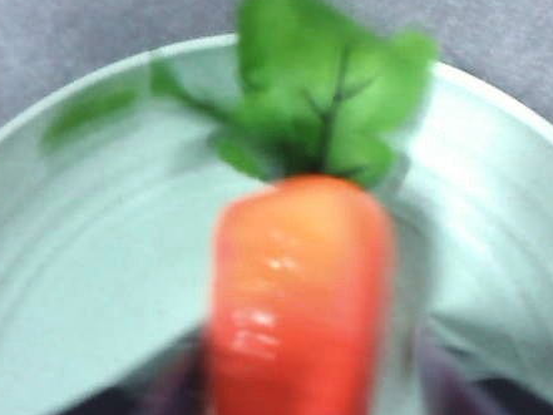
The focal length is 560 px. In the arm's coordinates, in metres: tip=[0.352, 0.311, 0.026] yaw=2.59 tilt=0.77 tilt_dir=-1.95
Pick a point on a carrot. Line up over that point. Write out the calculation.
Carrot: at (306, 245)
Going straight down, the gripper lands at: (314, 334)
Gap right in the image ≈ 0.003 m
Gap up in the image ≈ 0.011 m
Image right, in the arm's axes = (cos(yaw), sin(yaw)) = (cos(2.59), sin(2.59)) = (-0.852, 0.524)
Image up, in the arm's axes = (-sin(yaw), cos(yaw)) = (-0.524, -0.852)
Move = gap right × image right + gap up × image up = 0.003 × (-0.852, 0.524) + 0.011 × (-0.524, -0.852) = (-0.008, -0.008) m
Target = tip + move = (0.352, 0.311) + (-0.008, -0.008) = (0.344, 0.303) m
Length of the move = √((-0.008)² + (-0.008)²) = 0.011 m
Lined up already (within 0.02 m)? 0.011 < 0.02, so yes
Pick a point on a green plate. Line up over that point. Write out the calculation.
Green plate: at (58, 261)
Going straight down, the gripper lands at: (314, 334)
Gap right in the image ≈ -0.075 m
Gap up in the image ≈ 0.024 m
Image right, in the arm's axes = (cos(yaw), sin(yaw)) = (cos(2.59), sin(2.59)) = (-0.852, 0.524)
Image up, in the arm's axes = (-sin(yaw), cos(yaw)) = (-0.524, -0.852)
Move = gap right × image right + gap up × image up = -0.075 × (-0.852, 0.524) + 0.024 × (-0.524, -0.852) = (0.051, -0.060) m
Target = tip + move = (0.352, 0.311) + (0.051, -0.060) = (0.403, 0.251) m
Length of the move = √(0.051² + (-0.060)²) = 0.079 m
Lined up already (within 0.02 m)? 0.079 ≥ 0.02, so no
